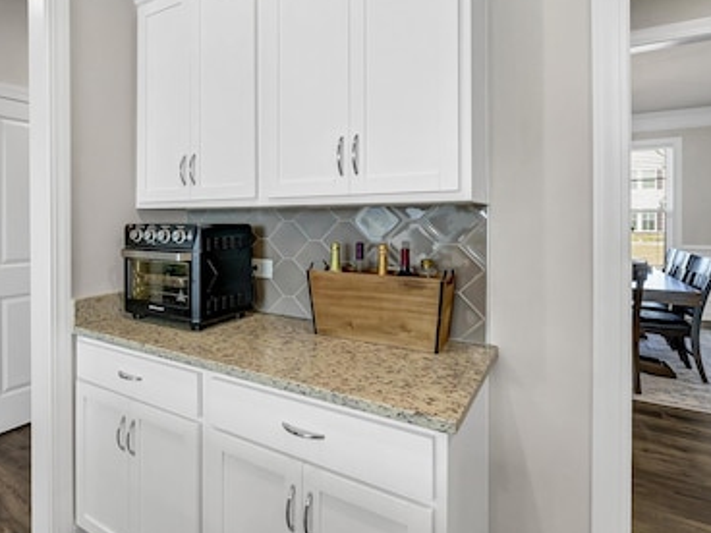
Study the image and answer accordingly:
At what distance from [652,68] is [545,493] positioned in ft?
15.1

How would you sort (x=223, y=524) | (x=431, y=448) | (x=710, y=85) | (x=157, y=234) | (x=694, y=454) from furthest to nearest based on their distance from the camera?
(x=710, y=85)
(x=694, y=454)
(x=157, y=234)
(x=223, y=524)
(x=431, y=448)

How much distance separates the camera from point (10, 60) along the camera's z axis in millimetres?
2482

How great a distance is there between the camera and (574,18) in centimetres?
152

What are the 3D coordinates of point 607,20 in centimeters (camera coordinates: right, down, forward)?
(71, -73, 147)

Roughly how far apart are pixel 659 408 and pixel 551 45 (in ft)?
10.3

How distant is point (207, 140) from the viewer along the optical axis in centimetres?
174

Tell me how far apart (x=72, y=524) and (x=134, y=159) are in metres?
1.52

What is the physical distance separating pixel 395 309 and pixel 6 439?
8.66ft

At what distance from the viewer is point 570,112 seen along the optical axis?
5.09 feet

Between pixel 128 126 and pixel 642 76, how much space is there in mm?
5096

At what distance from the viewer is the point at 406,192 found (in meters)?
1.44

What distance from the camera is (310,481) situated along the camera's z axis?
1.25 m

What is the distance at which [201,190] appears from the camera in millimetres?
1766

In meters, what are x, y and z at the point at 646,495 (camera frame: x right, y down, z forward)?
(1.34, 1.08, 2.66)

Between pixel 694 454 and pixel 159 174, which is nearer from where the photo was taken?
pixel 159 174

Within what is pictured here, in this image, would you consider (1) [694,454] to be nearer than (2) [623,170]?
No

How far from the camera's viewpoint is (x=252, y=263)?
6.60ft

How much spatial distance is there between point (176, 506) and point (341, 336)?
77 cm

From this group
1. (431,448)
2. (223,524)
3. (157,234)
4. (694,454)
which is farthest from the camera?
(694,454)

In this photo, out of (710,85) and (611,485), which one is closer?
(611,485)

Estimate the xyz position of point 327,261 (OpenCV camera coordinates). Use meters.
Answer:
(-0.13, -0.03, 1.88)

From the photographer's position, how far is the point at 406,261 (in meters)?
1.65
